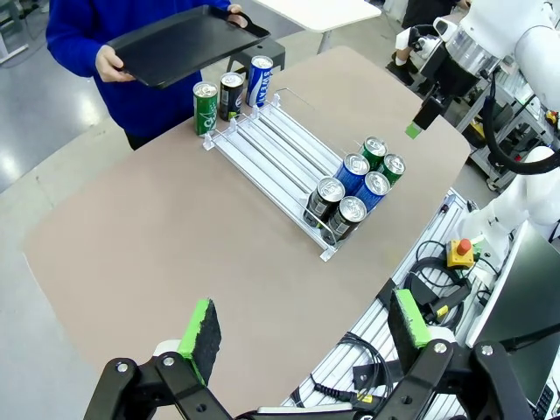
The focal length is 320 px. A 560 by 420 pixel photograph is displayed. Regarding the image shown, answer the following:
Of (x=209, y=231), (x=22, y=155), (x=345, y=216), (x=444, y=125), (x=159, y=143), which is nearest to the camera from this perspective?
(x=345, y=216)

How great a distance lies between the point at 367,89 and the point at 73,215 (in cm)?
89.3

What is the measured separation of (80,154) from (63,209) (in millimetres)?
1308

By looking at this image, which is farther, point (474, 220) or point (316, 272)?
point (474, 220)

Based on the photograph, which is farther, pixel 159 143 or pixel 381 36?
pixel 381 36

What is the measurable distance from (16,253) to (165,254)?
4.491ft

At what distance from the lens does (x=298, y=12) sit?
1128mm

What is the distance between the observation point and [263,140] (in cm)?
74.2

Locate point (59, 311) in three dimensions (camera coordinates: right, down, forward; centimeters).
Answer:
(-41.7, 18.4, 48.0)

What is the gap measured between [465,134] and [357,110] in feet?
6.20

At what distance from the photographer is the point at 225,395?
0.48m

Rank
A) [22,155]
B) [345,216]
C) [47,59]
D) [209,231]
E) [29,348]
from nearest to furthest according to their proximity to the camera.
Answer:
1. [345,216]
2. [209,231]
3. [29,348]
4. [22,155]
5. [47,59]

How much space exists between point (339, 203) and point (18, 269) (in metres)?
1.63

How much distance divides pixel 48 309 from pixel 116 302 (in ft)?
3.58

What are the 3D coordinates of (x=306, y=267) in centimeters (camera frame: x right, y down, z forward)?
(5.4, 10.6, 62.4)

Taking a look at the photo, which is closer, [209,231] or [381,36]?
[209,231]

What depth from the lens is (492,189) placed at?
2.17 meters

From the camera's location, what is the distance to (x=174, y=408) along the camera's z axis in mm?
455

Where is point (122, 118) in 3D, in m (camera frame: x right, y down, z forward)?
(-0.488, -0.296, 0.868)

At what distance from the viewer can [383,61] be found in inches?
105.58

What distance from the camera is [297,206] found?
677mm

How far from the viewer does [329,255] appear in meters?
0.64

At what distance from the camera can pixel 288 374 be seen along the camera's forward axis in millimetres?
521
